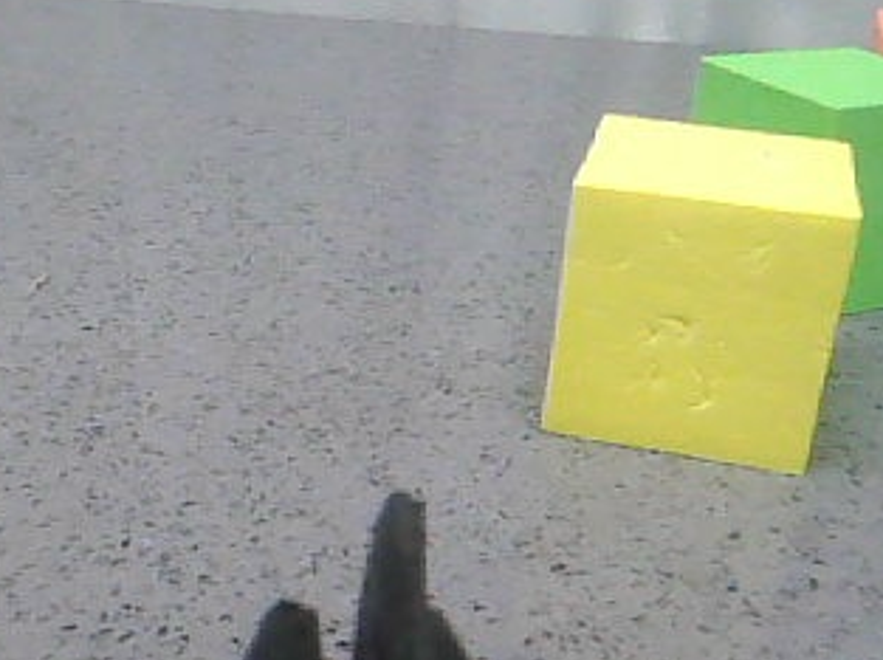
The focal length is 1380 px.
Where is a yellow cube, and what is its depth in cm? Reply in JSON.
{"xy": [709, 258], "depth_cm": 29.6}
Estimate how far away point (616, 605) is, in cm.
26.2
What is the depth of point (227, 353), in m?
0.353
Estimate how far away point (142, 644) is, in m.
0.244
